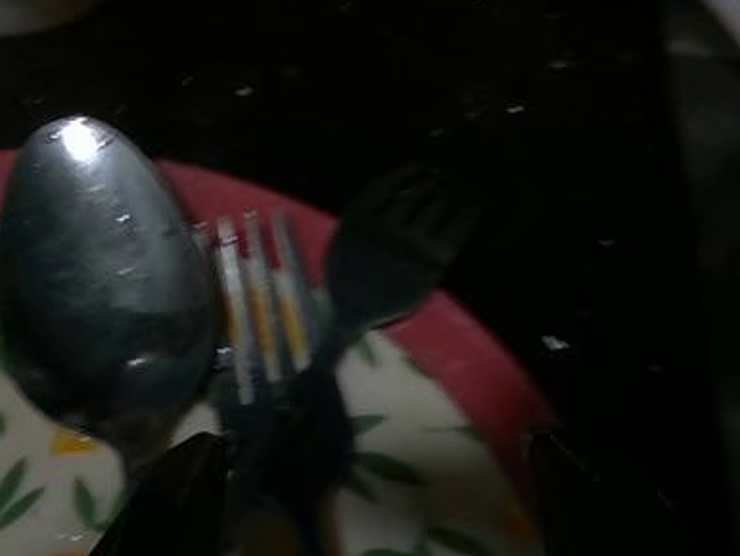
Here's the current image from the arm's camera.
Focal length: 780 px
Of the fork seen at column 403, row 232 and the spoon seen at column 104, row 282, the one in front from the camera's view is the spoon.
For the spoon seen at column 104, row 282, the width is 1.9 inches.
Straight-line distance, the fork seen at column 403, row 232 to the spoon seen at column 104, row 282: 2.4 inches.
